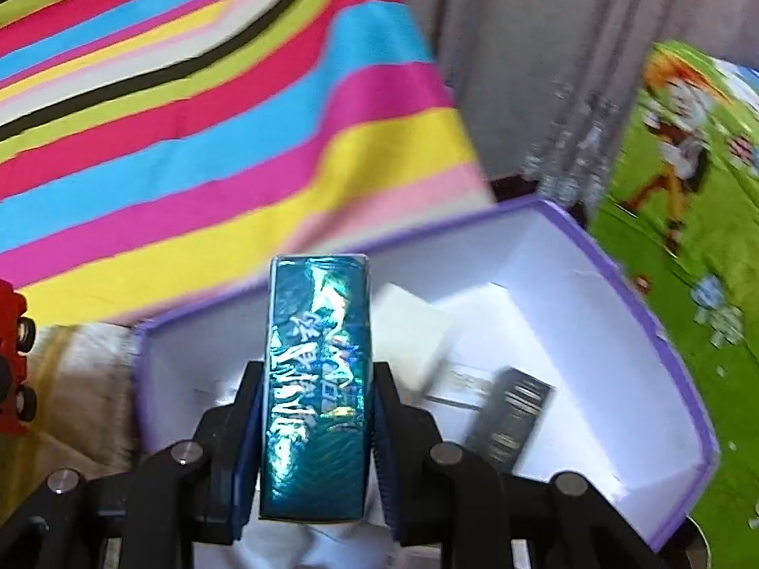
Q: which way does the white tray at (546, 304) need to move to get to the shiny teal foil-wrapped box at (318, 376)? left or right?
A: left
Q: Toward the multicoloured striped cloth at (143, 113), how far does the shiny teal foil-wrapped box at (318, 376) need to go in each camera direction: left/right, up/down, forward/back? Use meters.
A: left 0.16 m, up 0.17 m, forward 0.26 m
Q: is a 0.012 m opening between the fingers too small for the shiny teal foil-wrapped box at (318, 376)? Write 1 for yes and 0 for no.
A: 1
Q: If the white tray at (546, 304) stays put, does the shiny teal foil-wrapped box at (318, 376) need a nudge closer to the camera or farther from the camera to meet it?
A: farther
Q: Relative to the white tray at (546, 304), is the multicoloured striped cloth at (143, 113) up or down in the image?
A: up
